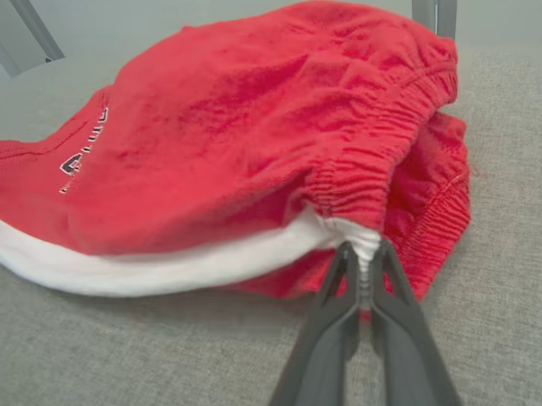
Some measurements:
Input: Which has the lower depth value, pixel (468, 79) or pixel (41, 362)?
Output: pixel (41, 362)
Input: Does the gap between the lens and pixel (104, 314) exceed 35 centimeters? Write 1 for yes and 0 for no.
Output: 0
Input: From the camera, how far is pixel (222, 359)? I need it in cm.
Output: 14.7
